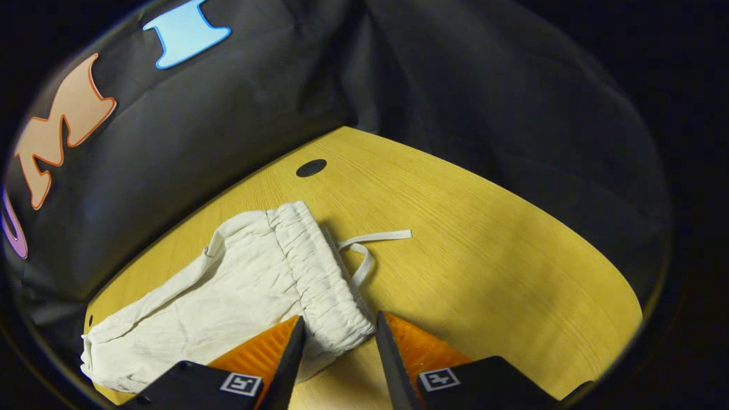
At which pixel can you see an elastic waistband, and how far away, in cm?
x=315, y=269, 15 cm
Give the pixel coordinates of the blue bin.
not visible
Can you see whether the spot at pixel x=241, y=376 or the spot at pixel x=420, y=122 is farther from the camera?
the spot at pixel x=420, y=122
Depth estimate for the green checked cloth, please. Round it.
no green checked cloth in view
